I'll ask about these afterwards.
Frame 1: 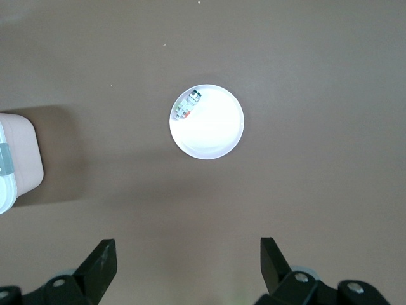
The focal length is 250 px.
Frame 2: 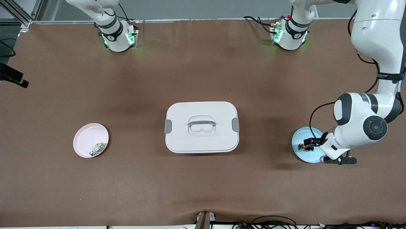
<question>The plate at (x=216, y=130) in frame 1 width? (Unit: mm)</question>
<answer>185mm</answer>
